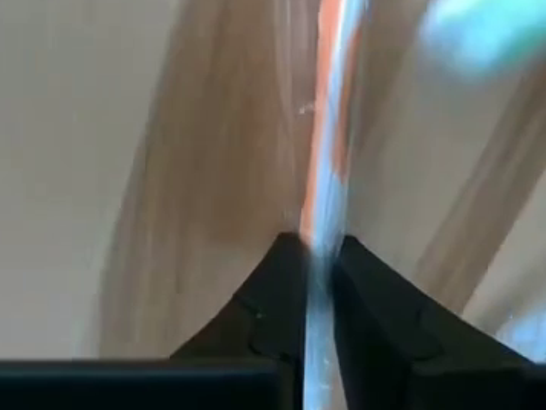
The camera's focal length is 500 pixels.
Let me check the distance from the thin shaft at (317, 233) to the orange-red accent at (325, 132). Measure in meters.
0.022 m.
i need the depth for the spot at (393, 205)
Measure in meters.
0.106 m.
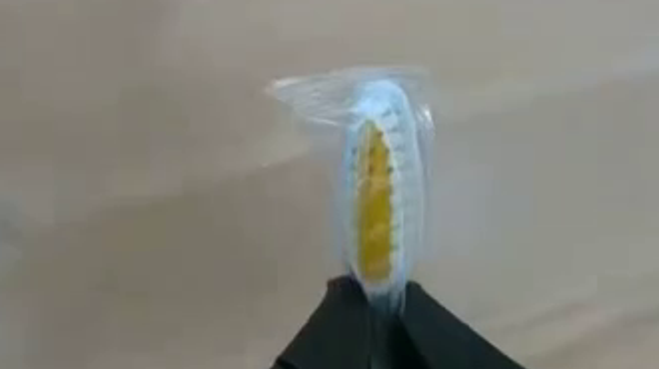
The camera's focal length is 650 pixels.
Let me check the distance from the spot at (64, 306) to the spot at (172, 62). Measure in meters.
0.056 m.
i need the depth for the spot at (462, 292)
Measure in meters.
0.153 m.
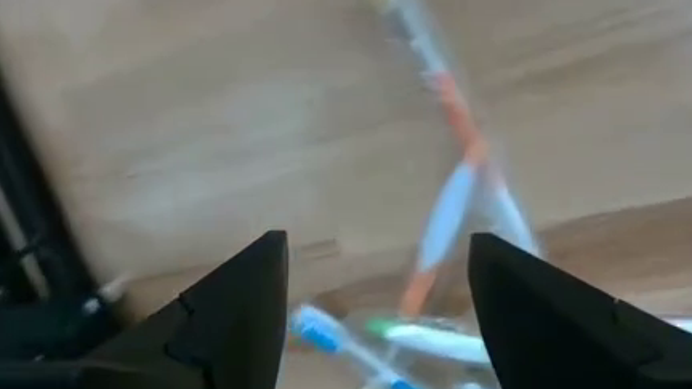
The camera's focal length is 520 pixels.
Let me check the distance from the spot at (106, 10) to the pink-accented brush at (460, 122). Measure in meters.
0.194 m.
i need the depth for the pink-accented brush at (460, 122)
Measure in meters.
0.243 m.
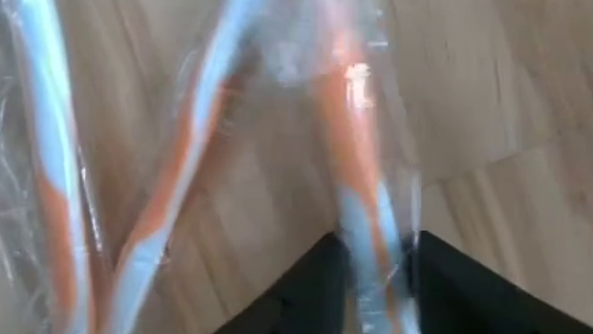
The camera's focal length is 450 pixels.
Let me check the distance from the wrapped orange-and-white toothbrush at (360, 183) to the spot at (131, 111). Measure in meters.
0.053 m.
i need the depth for the wrapped orange-and-white toothbrush at (360, 183)
Measure in meters.
0.095 m.
